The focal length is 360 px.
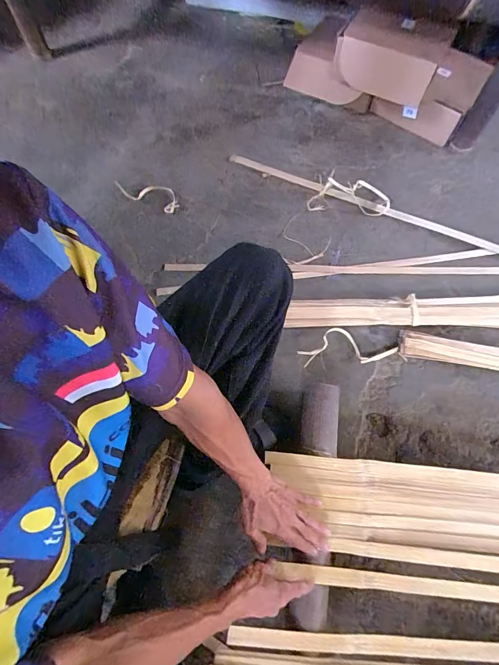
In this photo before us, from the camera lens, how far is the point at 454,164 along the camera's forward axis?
1001 millimetres

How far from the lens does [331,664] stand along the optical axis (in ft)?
1.608

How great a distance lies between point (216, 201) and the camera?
3.243ft

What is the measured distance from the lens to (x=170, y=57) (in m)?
1.126

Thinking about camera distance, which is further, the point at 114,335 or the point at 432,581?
the point at 432,581

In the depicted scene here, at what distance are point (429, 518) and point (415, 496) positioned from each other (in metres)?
0.038

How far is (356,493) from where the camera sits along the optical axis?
0.592 metres

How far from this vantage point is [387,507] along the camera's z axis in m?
0.587

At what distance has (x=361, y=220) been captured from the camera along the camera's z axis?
0.928 metres

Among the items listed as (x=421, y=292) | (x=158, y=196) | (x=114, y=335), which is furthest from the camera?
(x=158, y=196)

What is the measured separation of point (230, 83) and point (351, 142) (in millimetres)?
443

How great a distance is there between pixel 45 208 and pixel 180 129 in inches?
41.22

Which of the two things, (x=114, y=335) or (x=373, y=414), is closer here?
(x=114, y=335)

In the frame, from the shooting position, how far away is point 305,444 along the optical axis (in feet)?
2.054

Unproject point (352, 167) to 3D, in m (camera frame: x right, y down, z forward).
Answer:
(0.295, -0.472, 1.021)

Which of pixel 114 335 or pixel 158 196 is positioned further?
pixel 158 196

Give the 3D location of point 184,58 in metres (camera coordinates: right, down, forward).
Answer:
(-0.207, -0.870, 1.134)

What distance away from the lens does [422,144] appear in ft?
3.397

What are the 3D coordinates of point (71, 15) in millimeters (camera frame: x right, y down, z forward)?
(-511, -913, 1029)

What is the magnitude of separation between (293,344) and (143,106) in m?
0.903

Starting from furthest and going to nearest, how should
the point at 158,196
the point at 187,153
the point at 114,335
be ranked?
the point at 187,153, the point at 158,196, the point at 114,335

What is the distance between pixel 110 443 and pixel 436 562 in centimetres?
53.5

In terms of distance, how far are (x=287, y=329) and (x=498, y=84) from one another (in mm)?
832
